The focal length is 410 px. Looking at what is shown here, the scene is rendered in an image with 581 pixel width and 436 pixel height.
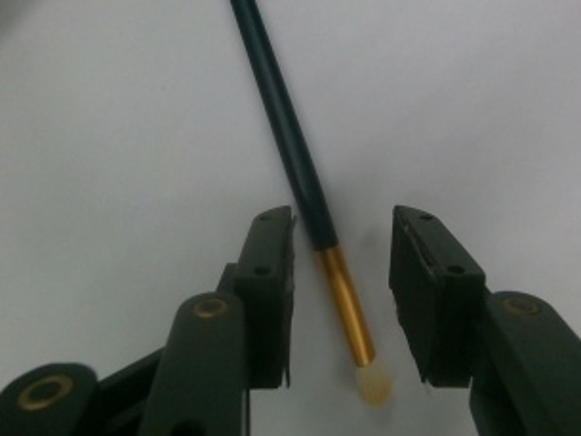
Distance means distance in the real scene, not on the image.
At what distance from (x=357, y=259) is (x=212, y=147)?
2.07 inches

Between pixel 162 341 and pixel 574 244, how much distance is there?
0.422ft

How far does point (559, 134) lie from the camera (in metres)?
0.121

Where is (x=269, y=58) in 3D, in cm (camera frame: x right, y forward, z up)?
(-0.6, 11.2, 4.4)

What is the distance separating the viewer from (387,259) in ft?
0.401

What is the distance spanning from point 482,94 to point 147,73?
9.6 centimetres

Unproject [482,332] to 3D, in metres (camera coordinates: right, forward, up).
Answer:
(0.032, 0.068, -0.019)

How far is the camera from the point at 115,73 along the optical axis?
11.3 cm

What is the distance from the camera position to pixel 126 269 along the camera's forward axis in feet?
0.387

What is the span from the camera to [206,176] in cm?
11.7

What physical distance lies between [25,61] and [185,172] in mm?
50

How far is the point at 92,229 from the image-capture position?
0.116 meters

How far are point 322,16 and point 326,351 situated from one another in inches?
3.81

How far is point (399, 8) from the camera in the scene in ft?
0.378

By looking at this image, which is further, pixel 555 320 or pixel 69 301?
pixel 69 301

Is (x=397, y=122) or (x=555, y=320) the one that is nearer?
(x=555, y=320)

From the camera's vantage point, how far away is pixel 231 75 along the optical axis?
114 mm

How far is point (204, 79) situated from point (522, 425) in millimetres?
105

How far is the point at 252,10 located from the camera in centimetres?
11.1

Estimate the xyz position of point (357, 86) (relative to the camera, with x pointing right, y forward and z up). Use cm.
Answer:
(1.9, 11.7, 3.7)

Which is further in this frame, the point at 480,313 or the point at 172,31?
the point at 172,31
